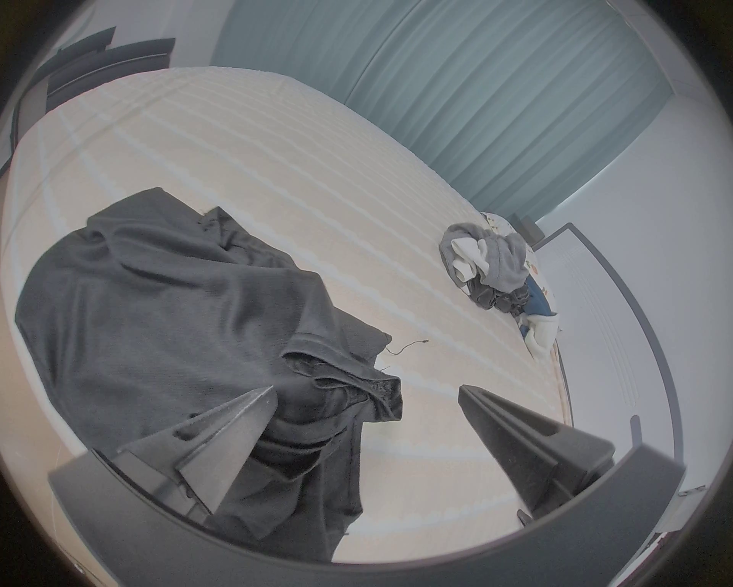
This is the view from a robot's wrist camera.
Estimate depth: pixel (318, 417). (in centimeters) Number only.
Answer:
13.1
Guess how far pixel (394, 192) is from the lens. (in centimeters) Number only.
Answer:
44.7
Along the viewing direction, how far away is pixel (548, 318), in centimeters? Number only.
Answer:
42.1
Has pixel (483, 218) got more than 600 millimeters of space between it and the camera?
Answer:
Yes.
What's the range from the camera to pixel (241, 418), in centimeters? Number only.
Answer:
6.2
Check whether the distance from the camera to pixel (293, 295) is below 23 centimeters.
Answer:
Yes.
